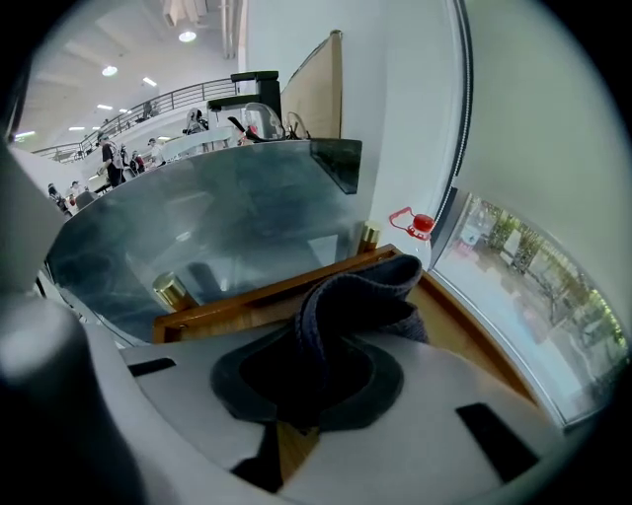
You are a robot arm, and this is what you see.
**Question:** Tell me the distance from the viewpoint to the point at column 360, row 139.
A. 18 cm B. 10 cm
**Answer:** A

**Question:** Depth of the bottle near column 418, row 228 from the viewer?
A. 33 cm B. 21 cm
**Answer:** B

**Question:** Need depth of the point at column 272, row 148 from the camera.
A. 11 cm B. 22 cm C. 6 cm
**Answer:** A

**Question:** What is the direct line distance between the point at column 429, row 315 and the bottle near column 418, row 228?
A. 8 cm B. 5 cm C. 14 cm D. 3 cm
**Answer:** C

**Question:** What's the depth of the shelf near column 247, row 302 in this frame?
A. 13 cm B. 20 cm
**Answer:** A

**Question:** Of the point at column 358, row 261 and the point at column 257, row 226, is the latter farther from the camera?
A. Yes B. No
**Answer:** B

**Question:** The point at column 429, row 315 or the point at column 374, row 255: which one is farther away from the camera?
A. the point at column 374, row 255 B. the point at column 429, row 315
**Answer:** A

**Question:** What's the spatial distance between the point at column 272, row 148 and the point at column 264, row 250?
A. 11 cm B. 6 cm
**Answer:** A

